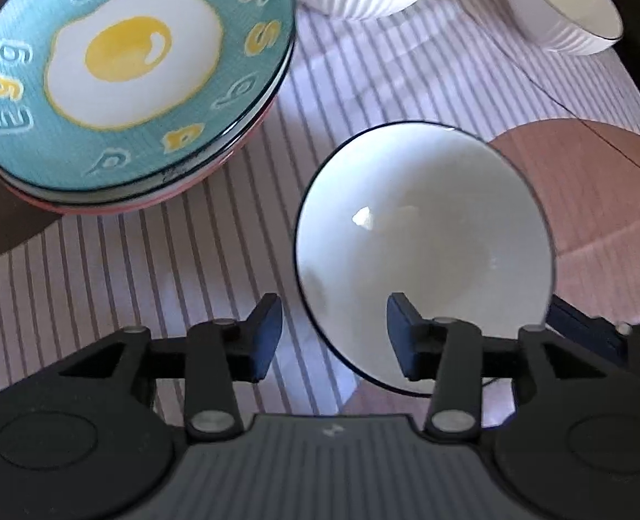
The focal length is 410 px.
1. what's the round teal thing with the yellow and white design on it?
a fried egg print, on a stack of round items
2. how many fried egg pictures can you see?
one
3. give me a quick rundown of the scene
A black two-finger gripper is over a table covered with striped cloth, with a white dark-rimmed bowl by its right finger. At the upper left is a stack of round items topped by a teal one with a fried egg picture. Parts of white ridged dishes show along the top edge.
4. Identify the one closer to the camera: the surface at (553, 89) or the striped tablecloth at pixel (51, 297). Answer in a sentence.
Of the surface at (553, 89) and the striped tablecloth at pixel (51, 297), the one in front from the camera's view is the striped tablecloth at pixel (51, 297).
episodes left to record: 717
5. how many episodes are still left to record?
717 episodes
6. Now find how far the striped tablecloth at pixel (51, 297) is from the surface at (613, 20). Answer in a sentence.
Going straight from the surface at (613, 20) to the striped tablecloth at pixel (51, 297) covers 47.2 centimeters.
